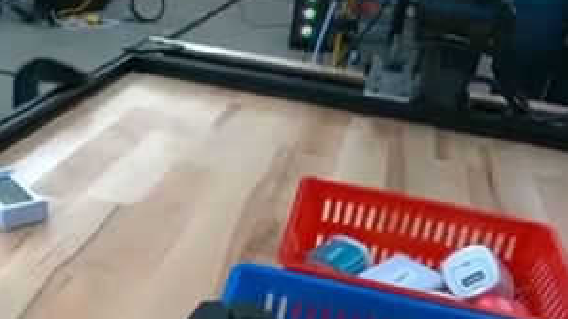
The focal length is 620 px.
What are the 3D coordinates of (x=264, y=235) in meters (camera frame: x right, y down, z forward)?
(-0.015, 0.055, 0.445)

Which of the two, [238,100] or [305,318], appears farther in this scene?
[238,100]

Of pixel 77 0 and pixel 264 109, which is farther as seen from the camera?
pixel 77 0

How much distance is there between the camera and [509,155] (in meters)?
0.678

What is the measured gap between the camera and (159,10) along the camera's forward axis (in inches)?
183.59

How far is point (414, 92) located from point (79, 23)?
3.873 m

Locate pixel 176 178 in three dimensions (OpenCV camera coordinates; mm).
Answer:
(-90, 16, 508)

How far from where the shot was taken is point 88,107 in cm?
62.4

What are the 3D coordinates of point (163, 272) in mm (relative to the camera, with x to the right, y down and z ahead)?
(-77, 71, 383)

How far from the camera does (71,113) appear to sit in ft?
1.969

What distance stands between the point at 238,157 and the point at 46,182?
178mm

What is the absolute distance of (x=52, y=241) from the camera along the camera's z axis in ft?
1.284

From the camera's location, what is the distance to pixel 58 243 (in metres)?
0.390

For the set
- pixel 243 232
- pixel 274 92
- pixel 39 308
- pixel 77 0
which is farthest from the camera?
pixel 77 0

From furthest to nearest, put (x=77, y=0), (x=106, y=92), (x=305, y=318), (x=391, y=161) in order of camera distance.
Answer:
(x=77, y=0) > (x=106, y=92) > (x=391, y=161) > (x=305, y=318)

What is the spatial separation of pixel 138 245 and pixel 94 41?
3.700 meters

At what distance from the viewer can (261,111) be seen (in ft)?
2.258

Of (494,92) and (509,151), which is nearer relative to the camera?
(509,151)

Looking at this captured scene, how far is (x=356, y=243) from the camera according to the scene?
1.280ft

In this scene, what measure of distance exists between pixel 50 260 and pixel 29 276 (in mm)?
21

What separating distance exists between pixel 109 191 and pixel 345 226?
0.183 metres

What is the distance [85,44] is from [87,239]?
11.777ft

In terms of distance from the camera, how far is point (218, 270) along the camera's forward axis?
0.396 m
